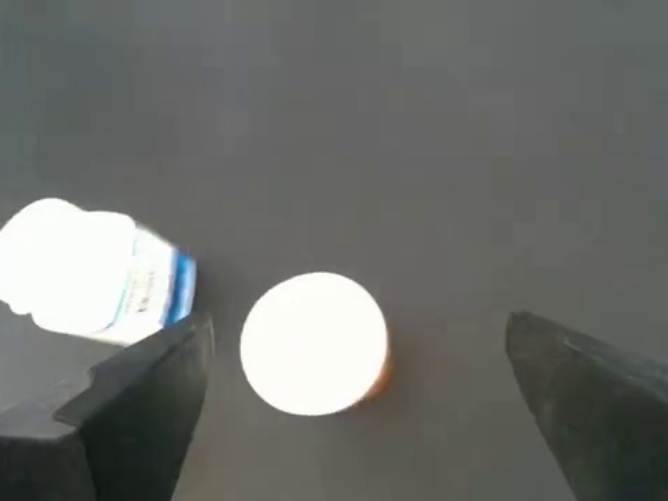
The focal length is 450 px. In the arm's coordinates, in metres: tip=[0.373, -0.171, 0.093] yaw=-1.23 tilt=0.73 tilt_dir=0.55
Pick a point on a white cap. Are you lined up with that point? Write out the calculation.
White cap: at (315, 331)
Spot straight below the gripper: (369, 354)
Error right in the image ~ -0.017 m
Error up in the image ~ 0.008 m
Image right, in the arm's axes = (cos(yaw), sin(yaw)) = (cos(-1.23), sin(-1.23)) = (0.334, -0.942)
Image up, in the arm's axes = (-sin(yaw), cos(yaw)) = (0.942, 0.334)
Move = error right * image right + error up * image up = -0.017 * (0.334, -0.942) + 0.008 * (0.942, 0.334) = (0.002, 0.019) m
Target = tip + move = (0.373, -0.171) + (0.002, 0.019) = (0.375, -0.152) m
Length of the move = sqrt(0.002**2 + 0.019**2) = 0.019 m
Lined up (within 0.02 m)? 0.019 < 0.02, so yes
